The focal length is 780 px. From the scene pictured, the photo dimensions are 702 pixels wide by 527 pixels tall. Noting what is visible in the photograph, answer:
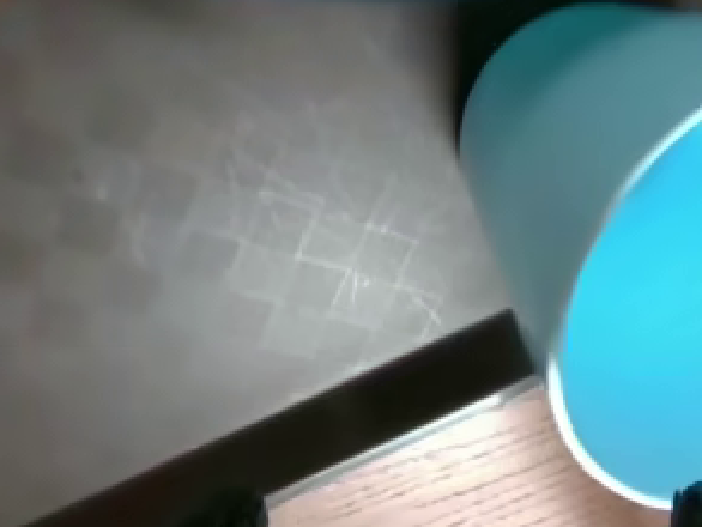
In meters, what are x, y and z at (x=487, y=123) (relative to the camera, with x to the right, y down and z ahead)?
(0.027, -0.027, 0.150)

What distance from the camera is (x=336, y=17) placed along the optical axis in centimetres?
16.0

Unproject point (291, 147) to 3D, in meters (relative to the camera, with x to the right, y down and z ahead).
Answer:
(-0.012, -0.025, 0.172)

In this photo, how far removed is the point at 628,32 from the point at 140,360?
13.1cm

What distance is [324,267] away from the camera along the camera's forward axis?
18.6cm

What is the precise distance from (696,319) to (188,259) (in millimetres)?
111

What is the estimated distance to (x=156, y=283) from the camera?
0.18 meters

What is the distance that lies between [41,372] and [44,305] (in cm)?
1.8

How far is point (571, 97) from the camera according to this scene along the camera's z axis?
120 millimetres

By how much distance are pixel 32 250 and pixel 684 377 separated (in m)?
0.14

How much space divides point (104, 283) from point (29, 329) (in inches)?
0.76

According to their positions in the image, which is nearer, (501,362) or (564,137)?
(564,137)

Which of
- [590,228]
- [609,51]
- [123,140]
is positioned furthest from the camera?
[123,140]

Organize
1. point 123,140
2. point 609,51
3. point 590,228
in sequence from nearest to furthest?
point 590,228 < point 609,51 < point 123,140

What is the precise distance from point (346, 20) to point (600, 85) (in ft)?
0.21

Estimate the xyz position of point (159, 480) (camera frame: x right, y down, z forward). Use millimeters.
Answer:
(-47, 54, 205)

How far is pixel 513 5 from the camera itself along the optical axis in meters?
0.16

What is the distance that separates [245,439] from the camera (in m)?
0.20

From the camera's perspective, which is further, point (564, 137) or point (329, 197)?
point (329, 197)

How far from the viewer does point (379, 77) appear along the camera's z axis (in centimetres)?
16.7

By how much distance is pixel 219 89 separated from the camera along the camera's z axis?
164 mm

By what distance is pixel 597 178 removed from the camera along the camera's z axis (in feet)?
0.33

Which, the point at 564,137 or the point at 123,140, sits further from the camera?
the point at 123,140
